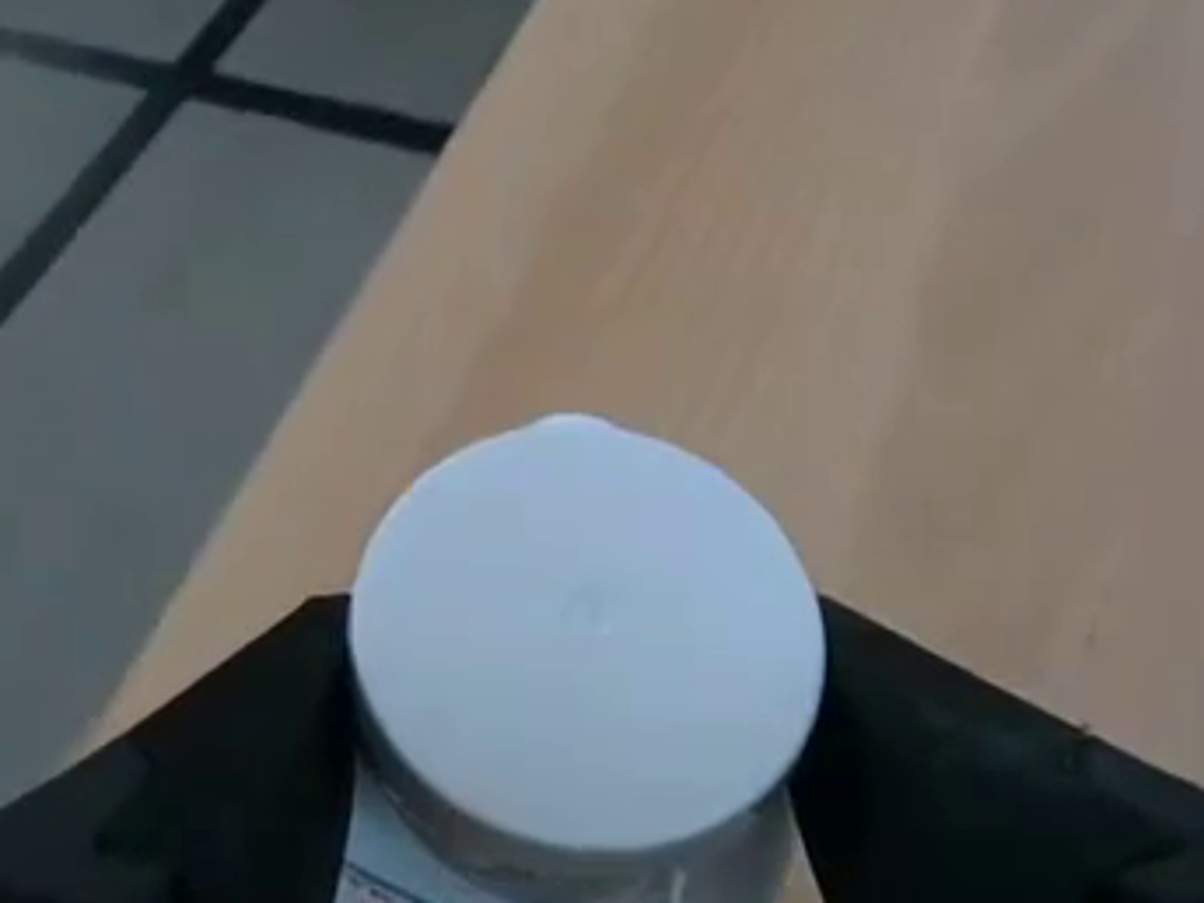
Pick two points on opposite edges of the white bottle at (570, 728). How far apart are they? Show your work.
True size ≈ 3.3 cm
Edge pixels: (360, 689), (786, 769)
Size in pixels = sqrt((786 - 360)^2 + (769 - 689)^2) = 433 px
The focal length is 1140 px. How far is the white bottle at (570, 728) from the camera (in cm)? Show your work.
Depth = focal length * true size / size in pixels = 1140 * 3.3 / 433 = 8.7 cm
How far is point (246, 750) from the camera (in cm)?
7.3
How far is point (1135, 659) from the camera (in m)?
0.189
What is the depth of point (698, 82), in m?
0.275
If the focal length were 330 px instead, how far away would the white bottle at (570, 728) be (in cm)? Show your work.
Depth = focal length * true size / size in pixels = 330 * 3.3 / 433 = 2.5 cm
